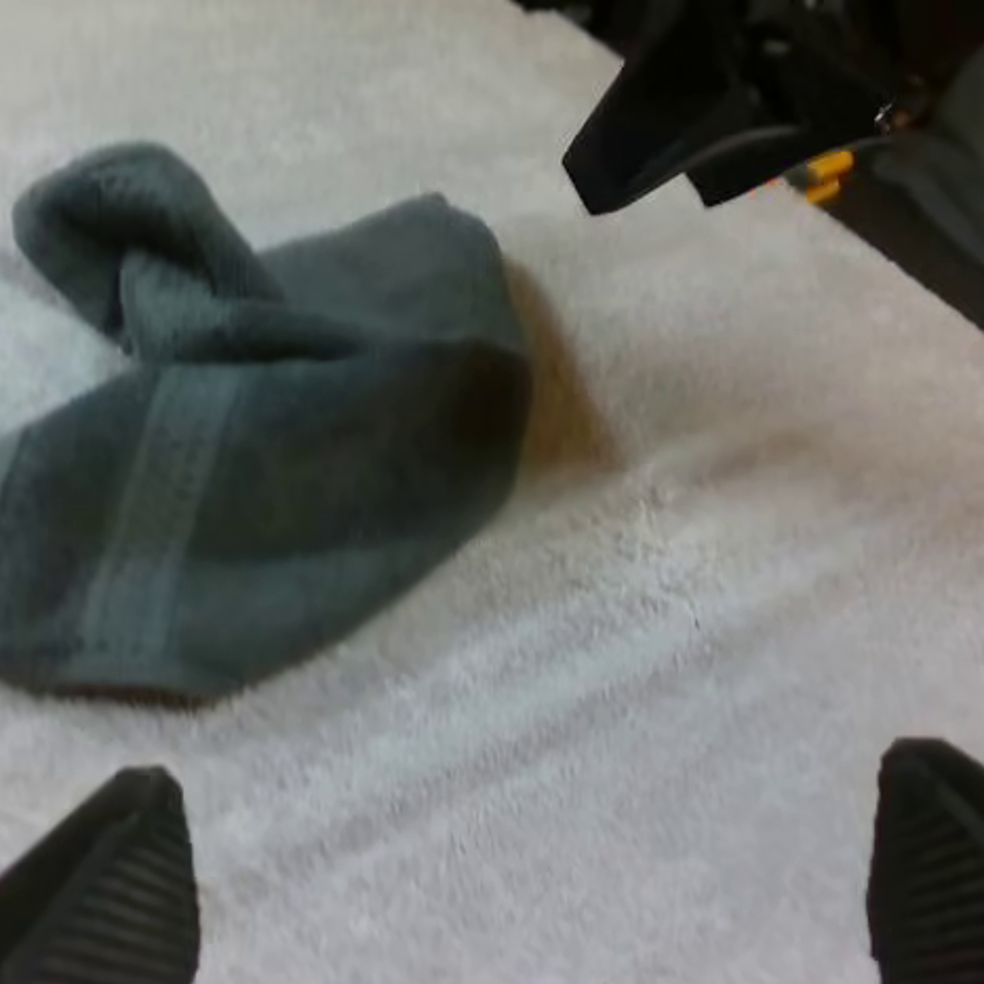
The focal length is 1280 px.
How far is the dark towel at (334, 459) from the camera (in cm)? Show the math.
Actual span ≈ 16.7 cm
Endpoints: (57, 410), (509, 490)
Apparent span = √((509 − 57)² + (490 − 410)²) = 459 px
Depth = focal length × actual span ÷ apparent span = 1280 × 16.7 ÷ 459 = 46.6 cm
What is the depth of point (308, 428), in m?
0.429
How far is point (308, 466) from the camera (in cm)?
42.5
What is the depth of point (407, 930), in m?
0.350
